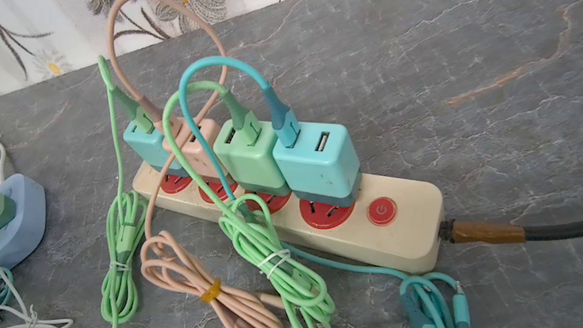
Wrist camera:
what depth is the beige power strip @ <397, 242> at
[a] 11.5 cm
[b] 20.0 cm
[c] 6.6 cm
b
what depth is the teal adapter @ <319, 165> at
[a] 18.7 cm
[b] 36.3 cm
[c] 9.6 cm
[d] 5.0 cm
a
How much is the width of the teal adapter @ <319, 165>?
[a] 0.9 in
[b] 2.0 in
b
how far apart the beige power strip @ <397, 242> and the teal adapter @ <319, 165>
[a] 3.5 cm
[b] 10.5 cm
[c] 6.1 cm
c
